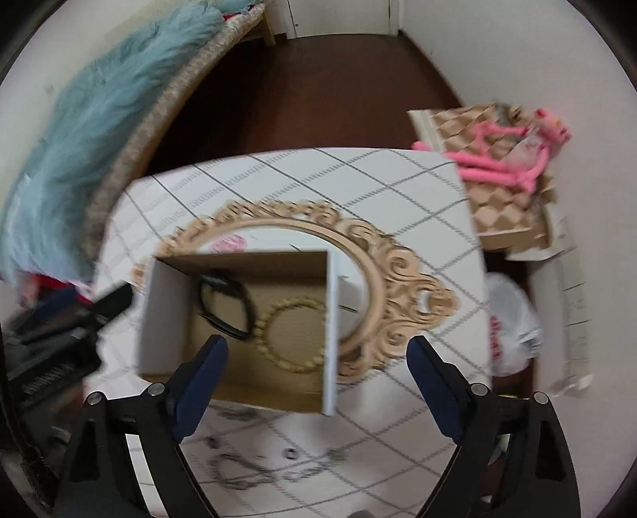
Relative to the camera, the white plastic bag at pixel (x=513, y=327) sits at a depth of 43.1 centimeters.
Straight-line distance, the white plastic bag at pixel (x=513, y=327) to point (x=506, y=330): 3.1 centimeters.
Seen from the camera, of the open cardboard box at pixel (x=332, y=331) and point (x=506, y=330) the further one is point (x=506, y=330).
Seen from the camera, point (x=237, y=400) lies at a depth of 15.7 centimeters.
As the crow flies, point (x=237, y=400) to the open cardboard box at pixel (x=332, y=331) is 8.9 centimeters.
